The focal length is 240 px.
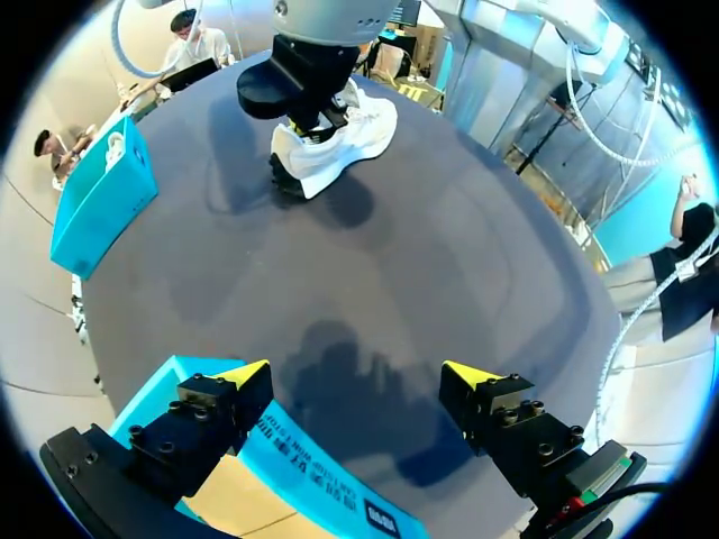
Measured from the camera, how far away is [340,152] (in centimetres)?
32.8

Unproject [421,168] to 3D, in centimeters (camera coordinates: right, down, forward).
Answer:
(11.9, -19.6, 39.8)

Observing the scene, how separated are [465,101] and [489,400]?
911 millimetres

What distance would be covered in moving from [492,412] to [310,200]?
361 mm

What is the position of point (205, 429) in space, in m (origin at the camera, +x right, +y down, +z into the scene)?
(-0.043, 0.044, 0.046)

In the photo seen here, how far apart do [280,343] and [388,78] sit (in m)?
2.662

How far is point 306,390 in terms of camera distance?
26.6cm

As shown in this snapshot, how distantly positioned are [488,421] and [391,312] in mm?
245

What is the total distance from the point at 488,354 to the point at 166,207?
623 mm

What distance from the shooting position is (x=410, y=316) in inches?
12.08

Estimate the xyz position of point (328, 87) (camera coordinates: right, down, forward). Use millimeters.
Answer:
(-29, -189, 183)

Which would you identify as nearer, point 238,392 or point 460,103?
point 238,392

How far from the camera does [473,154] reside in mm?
431

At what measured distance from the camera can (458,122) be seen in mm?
696

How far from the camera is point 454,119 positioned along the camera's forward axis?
2.307 ft

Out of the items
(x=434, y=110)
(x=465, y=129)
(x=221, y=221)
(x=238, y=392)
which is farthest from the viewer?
(x=434, y=110)

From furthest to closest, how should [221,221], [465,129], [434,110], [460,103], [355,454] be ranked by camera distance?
[434,110] > [465,129] > [460,103] > [221,221] > [355,454]

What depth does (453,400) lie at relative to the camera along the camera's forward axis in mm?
93

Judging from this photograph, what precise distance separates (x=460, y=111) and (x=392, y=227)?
689mm

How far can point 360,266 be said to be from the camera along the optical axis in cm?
32.6

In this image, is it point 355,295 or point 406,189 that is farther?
point 406,189

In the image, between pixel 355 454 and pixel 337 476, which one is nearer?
pixel 337 476

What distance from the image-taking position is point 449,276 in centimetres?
32.9
